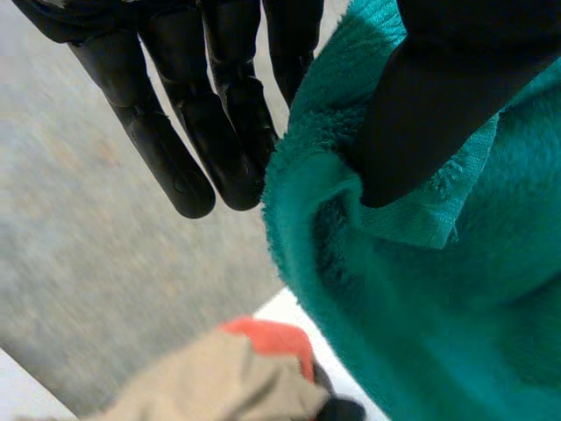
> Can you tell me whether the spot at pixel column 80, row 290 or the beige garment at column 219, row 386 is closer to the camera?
The beige garment at column 219, row 386
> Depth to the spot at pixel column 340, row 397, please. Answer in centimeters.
33.0 centimeters
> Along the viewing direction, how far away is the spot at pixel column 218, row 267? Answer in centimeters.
65.2 centimeters
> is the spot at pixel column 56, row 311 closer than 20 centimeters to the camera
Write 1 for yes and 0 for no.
0
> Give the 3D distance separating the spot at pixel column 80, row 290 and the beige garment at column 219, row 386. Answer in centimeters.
39.3 centimeters
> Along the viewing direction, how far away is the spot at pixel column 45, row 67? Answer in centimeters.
54.0 centimeters
